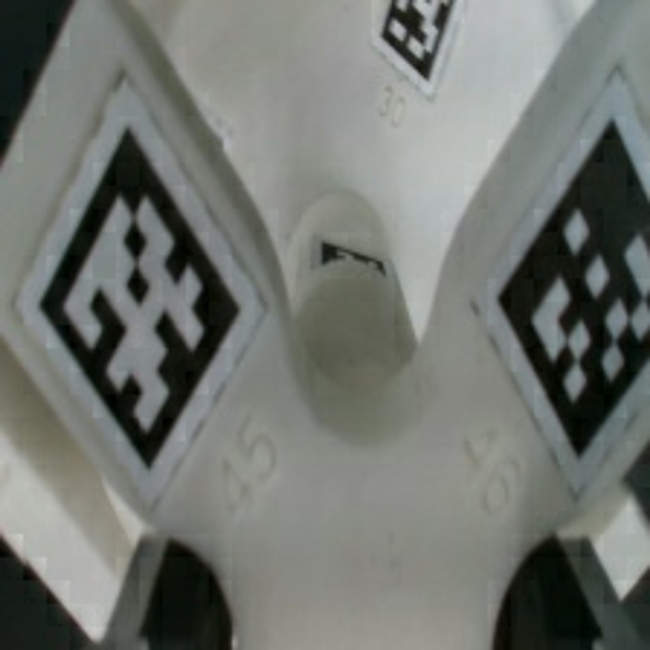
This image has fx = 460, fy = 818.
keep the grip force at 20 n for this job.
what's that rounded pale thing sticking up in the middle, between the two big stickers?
it looks like a pale rounded post or peg with a small black-and-white marker on it.
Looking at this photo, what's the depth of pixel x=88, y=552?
Approx. 177 mm
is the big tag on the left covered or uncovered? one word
uncovered
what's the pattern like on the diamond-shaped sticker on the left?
it has a blocky pattern of white squares inside a black border, with a white edge around it.
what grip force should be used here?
the grip force should be 20 n.
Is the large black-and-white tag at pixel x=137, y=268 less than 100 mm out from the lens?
Yes
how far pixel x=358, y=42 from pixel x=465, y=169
Approx. 49 mm
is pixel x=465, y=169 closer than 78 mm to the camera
No
